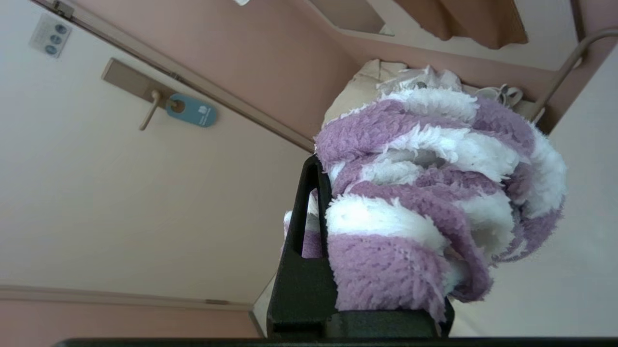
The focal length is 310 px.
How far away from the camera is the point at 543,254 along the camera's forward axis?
0.375m
